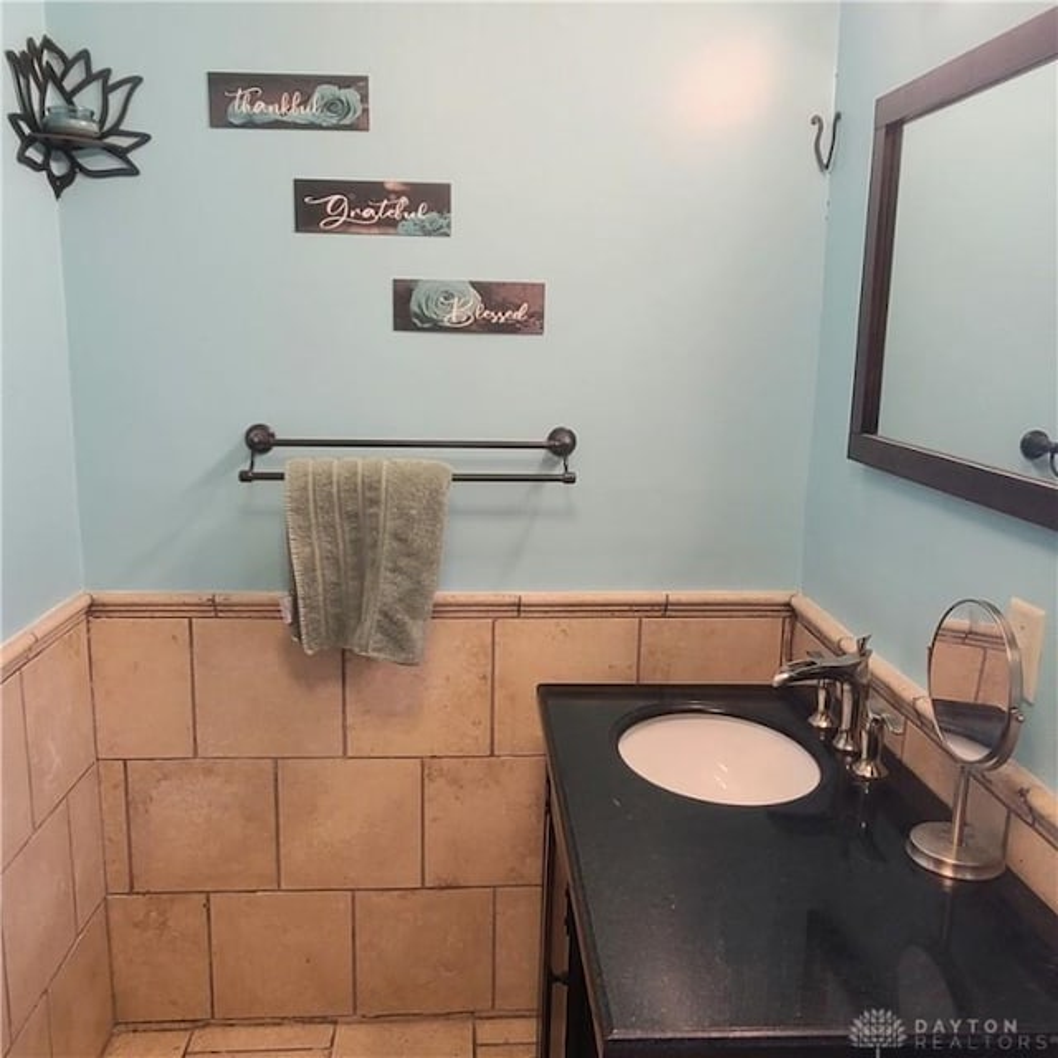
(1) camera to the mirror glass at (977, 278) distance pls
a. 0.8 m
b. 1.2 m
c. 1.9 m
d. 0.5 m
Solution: c
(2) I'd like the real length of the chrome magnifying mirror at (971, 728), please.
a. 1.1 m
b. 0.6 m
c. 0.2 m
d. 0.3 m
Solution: d
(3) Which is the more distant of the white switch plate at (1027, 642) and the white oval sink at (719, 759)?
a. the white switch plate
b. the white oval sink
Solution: b
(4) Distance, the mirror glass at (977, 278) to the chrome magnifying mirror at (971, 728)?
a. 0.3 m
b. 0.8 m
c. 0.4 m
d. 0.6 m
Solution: d
